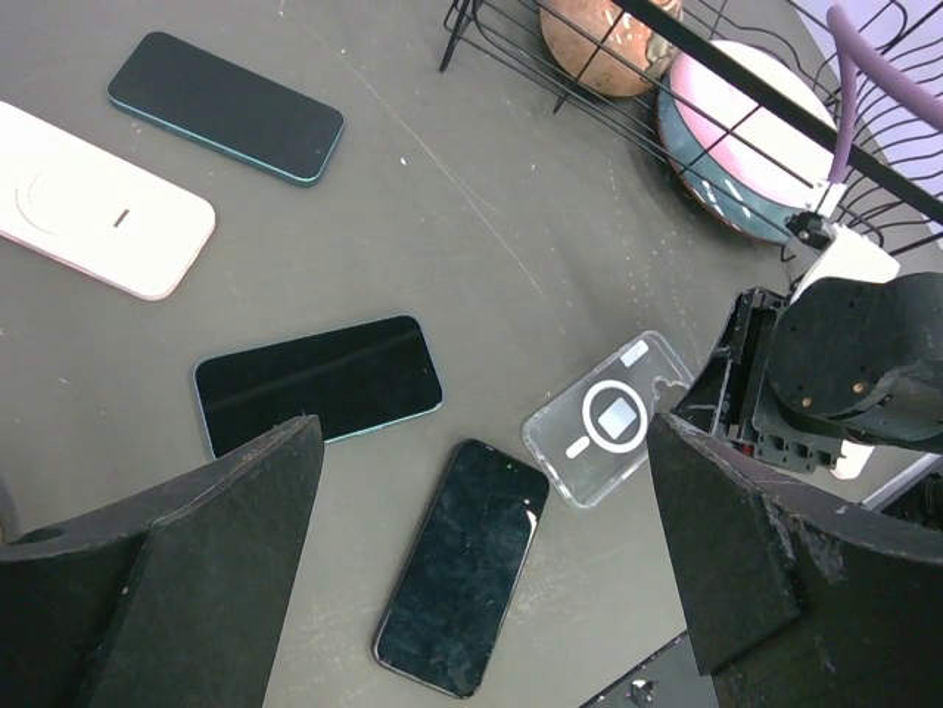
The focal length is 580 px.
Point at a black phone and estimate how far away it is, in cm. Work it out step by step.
Position in the image: (361, 376)
Opposite edges: (203, 414), (432, 363)
Size in pixels = √((432 - 203)² + (414 - 363)²) = 235 px
Actual size ≈ 14.5 cm
Depth = focal length · actual size / size in pixels = 580 · 14.5 / 235 = 35.8 cm
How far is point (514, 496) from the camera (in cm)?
38.5
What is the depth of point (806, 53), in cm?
69.3
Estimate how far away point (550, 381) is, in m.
0.429
